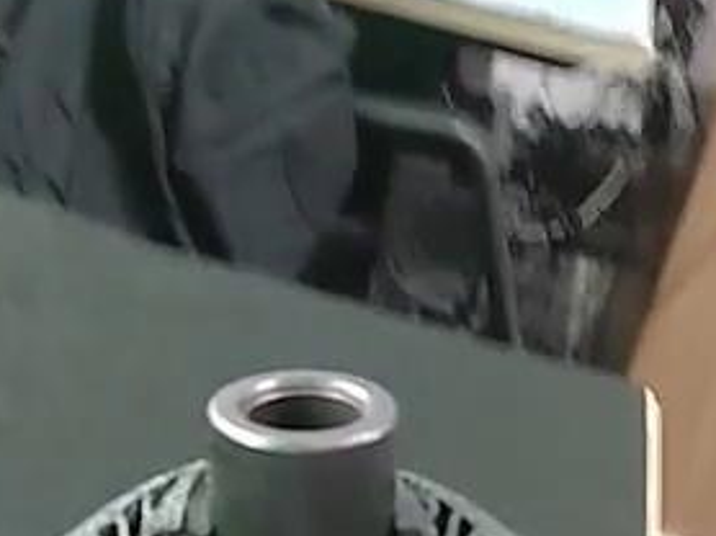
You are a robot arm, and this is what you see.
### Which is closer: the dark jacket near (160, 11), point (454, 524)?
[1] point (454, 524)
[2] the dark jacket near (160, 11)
[1] point (454, 524)

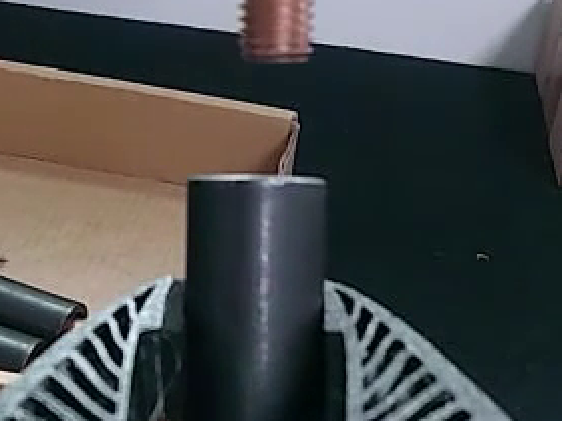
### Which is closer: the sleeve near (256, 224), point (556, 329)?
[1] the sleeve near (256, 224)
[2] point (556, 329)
[1] the sleeve near (256, 224)

